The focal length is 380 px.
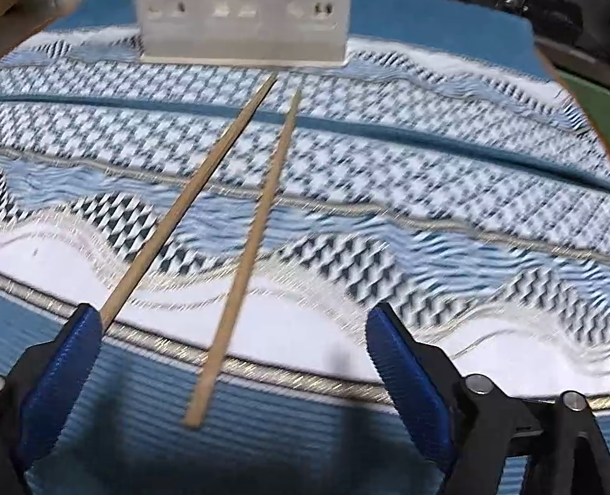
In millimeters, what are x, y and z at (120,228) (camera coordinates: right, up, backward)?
(-100, 9, -191)

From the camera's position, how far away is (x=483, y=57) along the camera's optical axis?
0.36 meters

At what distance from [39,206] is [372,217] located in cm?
20.0

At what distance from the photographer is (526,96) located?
31.3 cm

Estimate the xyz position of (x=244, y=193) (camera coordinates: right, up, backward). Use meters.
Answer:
(-0.034, 0.030, -0.212)

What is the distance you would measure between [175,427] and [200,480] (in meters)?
0.03

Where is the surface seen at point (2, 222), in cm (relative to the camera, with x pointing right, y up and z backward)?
(-18.6, 1.1, -18.3)

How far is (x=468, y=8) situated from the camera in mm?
415

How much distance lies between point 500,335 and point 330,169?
138 millimetres

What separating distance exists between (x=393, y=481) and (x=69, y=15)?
63.0 centimetres

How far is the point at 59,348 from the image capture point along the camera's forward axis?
78 mm

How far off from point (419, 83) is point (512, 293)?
0.655 feet

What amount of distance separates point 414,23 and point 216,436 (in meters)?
0.45

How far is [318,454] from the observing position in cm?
13.6

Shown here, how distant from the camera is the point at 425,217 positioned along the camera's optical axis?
211 mm

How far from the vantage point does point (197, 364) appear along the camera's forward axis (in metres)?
0.15

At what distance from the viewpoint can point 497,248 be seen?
0.20 meters

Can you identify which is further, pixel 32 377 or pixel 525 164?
pixel 525 164

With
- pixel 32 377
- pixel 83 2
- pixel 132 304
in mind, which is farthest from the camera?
pixel 83 2

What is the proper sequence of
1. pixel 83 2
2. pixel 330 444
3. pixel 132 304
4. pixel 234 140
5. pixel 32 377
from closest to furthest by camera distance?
pixel 32 377 < pixel 330 444 < pixel 132 304 < pixel 234 140 < pixel 83 2

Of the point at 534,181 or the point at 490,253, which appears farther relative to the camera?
the point at 534,181

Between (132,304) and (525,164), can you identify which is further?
(525,164)

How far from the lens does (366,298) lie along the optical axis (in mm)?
179
